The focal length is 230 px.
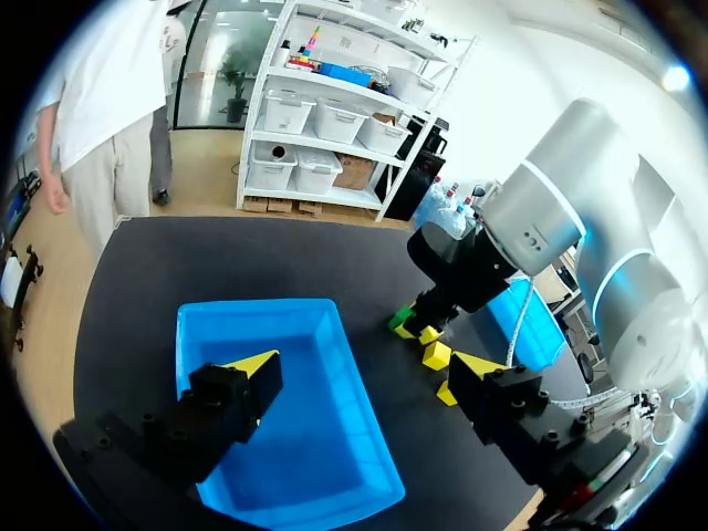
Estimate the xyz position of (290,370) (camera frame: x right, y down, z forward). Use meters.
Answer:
(-0.087, 0.117, 0.246)

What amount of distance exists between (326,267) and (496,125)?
286.1cm

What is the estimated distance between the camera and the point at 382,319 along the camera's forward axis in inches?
13.98

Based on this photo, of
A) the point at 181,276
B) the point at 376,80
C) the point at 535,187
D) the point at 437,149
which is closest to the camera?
the point at 535,187

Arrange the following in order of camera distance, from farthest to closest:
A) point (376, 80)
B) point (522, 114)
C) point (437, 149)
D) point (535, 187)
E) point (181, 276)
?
point (522, 114) → point (437, 149) → point (376, 80) → point (181, 276) → point (535, 187)

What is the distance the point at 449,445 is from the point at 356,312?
24.8cm

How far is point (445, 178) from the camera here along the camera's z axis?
2.462m

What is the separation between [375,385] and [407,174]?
1.669 meters

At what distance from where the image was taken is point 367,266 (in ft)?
1.382

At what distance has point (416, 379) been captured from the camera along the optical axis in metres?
0.304

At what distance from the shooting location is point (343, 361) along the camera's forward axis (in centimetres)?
22.8

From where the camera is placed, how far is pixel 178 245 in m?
0.280

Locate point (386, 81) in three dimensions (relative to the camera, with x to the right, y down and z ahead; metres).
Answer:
(0.146, -1.254, 1.164)

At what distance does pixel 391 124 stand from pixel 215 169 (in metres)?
1.461

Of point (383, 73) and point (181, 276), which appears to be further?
point (383, 73)

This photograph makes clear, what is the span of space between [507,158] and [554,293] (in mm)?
1936

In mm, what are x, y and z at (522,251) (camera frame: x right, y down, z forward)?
(140, -17, 172)

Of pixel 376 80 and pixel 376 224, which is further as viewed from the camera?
pixel 376 224

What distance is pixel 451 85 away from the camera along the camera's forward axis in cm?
108.4

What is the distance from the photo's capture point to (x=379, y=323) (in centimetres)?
34.8

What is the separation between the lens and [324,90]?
1.287 m

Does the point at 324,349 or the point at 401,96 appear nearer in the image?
the point at 324,349

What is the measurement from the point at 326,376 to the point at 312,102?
1.356 metres
